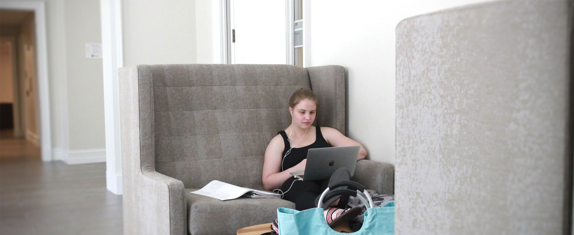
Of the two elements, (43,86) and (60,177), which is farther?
(43,86)

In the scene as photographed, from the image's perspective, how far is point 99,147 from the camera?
235 inches

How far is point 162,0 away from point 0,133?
7863mm

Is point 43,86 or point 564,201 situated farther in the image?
point 43,86

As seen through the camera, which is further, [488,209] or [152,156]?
[152,156]

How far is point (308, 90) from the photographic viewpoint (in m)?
2.40

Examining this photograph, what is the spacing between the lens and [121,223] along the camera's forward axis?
315 cm

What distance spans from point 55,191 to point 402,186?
385cm

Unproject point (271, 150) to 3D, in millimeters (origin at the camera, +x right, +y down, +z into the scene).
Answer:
(-77, 168, 2334)

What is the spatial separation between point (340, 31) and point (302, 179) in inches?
38.3

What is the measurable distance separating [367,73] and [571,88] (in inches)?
66.6

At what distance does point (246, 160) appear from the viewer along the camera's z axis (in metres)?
2.44

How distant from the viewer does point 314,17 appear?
9.41 feet

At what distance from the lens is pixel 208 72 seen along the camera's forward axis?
2422 mm

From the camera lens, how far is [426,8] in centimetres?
206

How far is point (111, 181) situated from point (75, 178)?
794mm

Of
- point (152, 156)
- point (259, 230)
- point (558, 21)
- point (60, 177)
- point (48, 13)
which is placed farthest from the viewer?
point (48, 13)

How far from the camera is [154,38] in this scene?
14.1 ft

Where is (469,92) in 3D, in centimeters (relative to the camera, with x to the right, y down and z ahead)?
(35, -5, 88)

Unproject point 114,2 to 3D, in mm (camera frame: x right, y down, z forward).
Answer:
(-1516, -1013, 4082)

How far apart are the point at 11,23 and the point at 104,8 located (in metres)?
5.30

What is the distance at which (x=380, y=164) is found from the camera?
88.0 inches

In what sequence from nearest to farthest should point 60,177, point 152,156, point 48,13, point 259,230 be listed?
point 259,230, point 152,156, point 60,177, point 48,13
